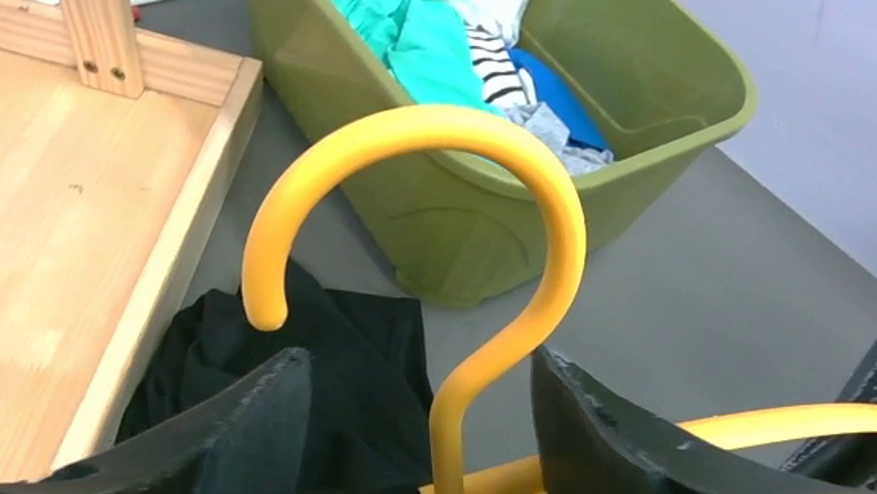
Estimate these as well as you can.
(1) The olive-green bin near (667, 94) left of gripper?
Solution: Nope
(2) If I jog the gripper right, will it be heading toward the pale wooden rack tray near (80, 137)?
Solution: Nope
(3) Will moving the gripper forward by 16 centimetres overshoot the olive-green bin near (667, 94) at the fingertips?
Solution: Nope
